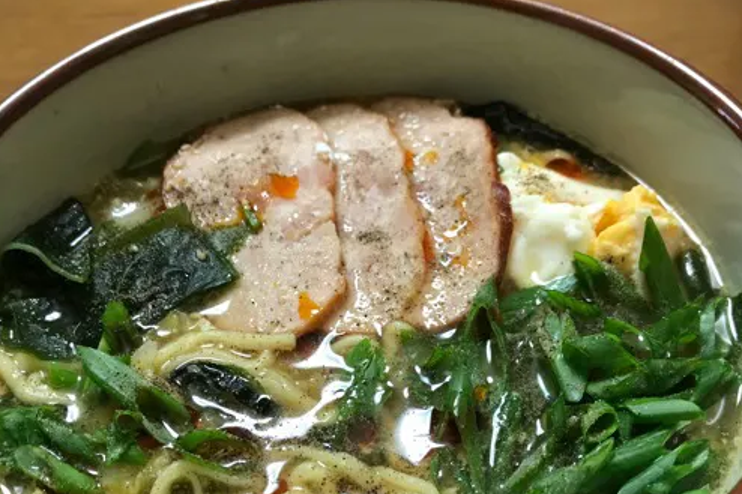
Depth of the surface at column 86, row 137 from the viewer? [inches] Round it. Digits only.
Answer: 14
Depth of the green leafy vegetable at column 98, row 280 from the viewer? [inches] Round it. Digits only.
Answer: 13
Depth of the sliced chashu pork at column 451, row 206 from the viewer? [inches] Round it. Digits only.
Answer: 14
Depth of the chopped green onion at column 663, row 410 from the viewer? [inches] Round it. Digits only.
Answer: 12
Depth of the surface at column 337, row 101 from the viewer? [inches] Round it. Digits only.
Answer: 15
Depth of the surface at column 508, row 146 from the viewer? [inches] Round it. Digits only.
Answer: 14
